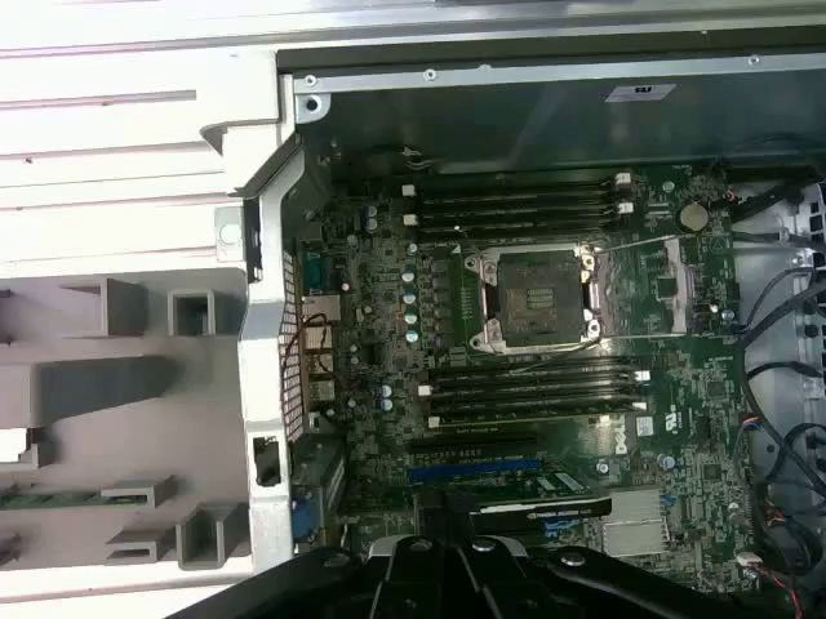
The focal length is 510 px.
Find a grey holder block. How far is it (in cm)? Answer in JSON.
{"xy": [213, 529], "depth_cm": 34.4}
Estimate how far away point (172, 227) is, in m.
0.38
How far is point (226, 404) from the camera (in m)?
0.37
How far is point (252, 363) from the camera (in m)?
0.20
